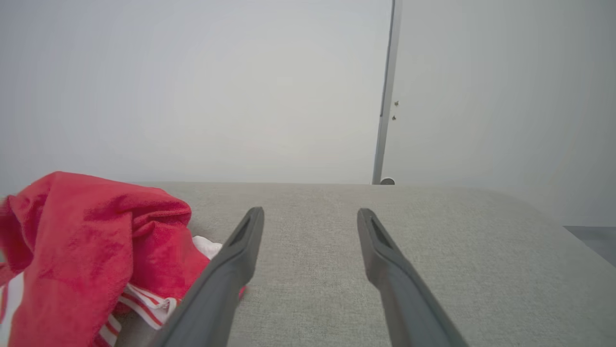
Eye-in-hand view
> The spot at pixel [309, 279] — depth in mm? A rough figure will do. Leave out the unit.
242
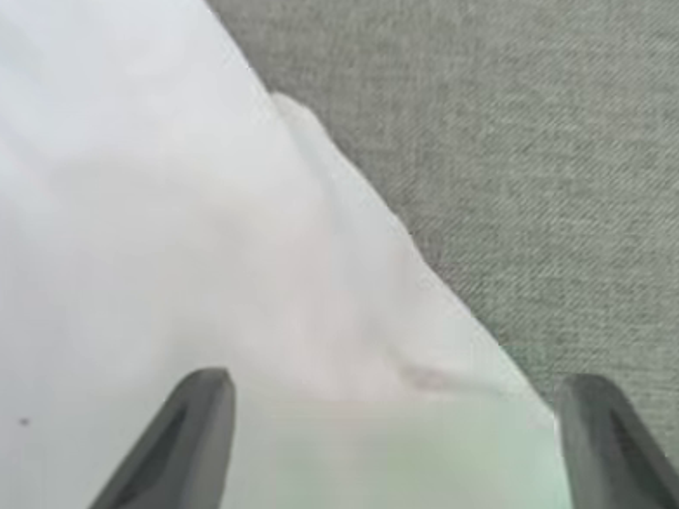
> The spot at pixel [146, 91] — depth in mm? A rough figure will do. Leave out the unit.
140
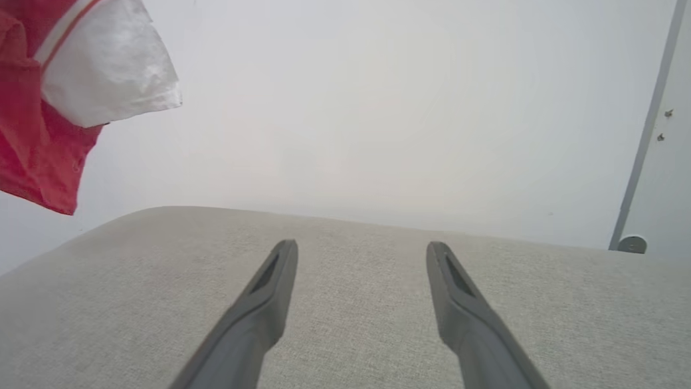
> The spot at pixel [402, 33] — depth in mm? A rough figure will do. Leave out the unit.
538
